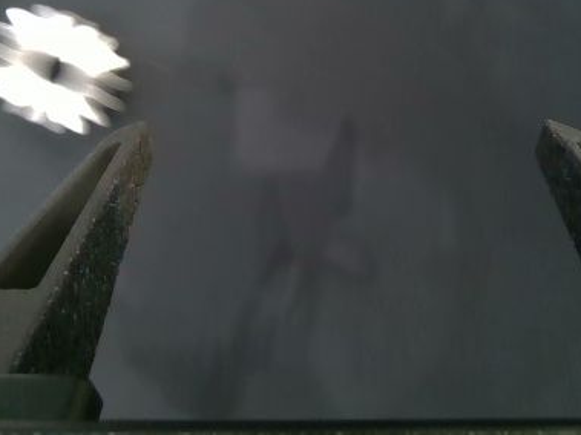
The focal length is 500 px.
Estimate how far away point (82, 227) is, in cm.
8.7
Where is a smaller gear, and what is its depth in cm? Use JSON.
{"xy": [57, 85], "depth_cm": 20.7}
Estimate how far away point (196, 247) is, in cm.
26.2
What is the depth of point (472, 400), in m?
0.31
